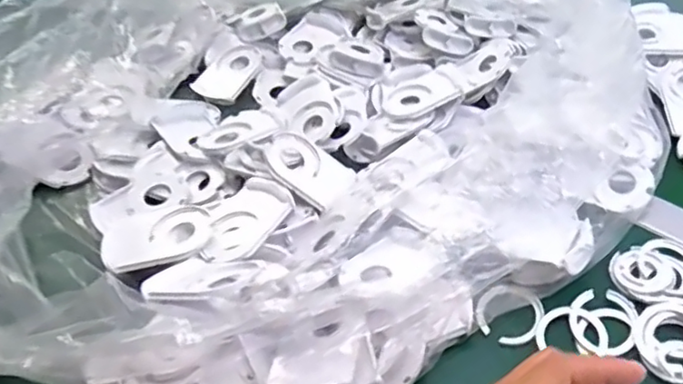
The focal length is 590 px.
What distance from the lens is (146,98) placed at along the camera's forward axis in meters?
0.696

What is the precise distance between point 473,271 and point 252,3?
1.749 feet

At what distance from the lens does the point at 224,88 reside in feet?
2.339

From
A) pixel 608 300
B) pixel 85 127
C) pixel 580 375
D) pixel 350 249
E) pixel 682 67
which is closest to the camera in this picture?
pixel 580 375

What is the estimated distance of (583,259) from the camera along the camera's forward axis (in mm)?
442

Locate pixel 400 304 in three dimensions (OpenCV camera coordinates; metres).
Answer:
(0.043, 0.078, 0.416)

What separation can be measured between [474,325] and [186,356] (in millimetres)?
197

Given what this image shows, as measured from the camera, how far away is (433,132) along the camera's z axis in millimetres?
574

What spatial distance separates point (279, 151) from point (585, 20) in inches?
12.87

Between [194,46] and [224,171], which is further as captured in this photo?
[194,46]

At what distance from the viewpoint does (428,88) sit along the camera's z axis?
605mm

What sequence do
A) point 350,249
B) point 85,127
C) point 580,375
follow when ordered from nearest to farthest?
point 580,375
point 350,249
point 85,127

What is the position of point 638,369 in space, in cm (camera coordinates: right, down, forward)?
(16.4, 9.9, 31.1)

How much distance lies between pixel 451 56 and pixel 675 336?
15.31 inches

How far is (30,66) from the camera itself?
74.6 centimetres

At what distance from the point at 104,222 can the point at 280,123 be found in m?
0.176

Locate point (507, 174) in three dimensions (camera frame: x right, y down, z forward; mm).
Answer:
(136, -14, 471)

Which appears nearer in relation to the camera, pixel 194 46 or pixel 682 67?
pixel 682 67

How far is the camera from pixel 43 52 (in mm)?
742

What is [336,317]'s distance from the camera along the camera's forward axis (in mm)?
415

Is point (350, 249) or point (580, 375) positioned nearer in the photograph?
point (580, 375)

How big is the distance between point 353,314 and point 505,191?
0.525ft

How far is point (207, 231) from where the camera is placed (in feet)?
1.765
